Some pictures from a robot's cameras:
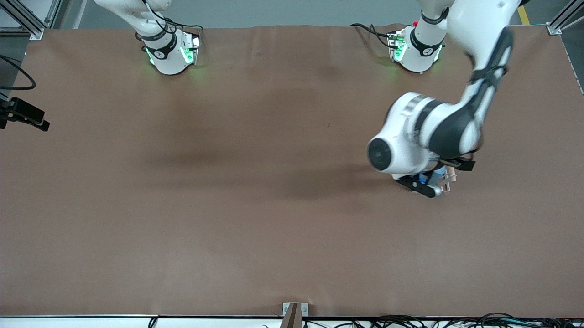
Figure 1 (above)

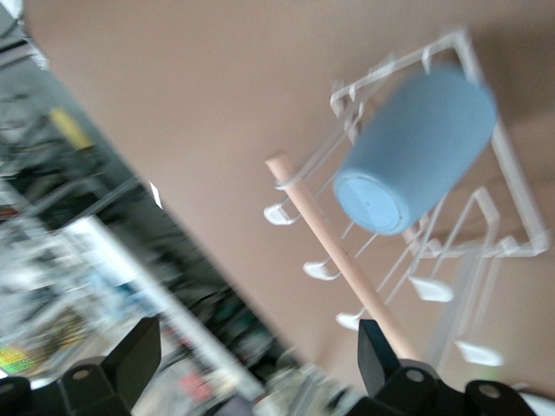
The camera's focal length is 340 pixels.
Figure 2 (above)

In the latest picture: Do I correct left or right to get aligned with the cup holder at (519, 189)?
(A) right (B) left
A

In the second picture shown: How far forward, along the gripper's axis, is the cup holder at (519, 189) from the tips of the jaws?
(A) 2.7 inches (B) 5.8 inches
B

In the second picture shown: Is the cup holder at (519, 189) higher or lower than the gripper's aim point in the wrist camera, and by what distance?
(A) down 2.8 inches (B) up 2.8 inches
B

